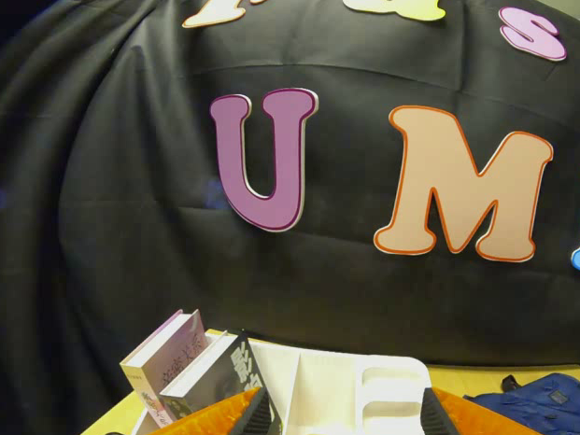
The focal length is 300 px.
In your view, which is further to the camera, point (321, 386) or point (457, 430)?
point (321, 386)

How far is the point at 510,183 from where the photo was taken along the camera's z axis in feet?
1.422

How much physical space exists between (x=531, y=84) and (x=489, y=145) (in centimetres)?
20.9

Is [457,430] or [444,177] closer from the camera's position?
[457,430]

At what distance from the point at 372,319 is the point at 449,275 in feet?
0.621

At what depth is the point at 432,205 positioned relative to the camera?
0.482 meters

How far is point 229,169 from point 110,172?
287mm

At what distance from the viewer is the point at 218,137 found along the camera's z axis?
57.0 centimetres

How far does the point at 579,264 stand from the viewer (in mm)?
416

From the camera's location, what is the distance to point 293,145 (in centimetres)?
52.3

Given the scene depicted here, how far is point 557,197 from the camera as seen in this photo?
1.358 feet

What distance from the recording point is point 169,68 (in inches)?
22.87

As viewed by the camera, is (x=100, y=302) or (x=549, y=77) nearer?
(x=549, y=77)

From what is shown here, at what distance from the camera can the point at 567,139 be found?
1.265 feet

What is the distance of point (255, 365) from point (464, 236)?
1.420 feet

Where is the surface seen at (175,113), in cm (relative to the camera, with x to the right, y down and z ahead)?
(-25.7, -26.2, 58.5)

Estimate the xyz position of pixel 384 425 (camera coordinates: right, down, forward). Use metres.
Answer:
(0.094, 0.260, 0.244)
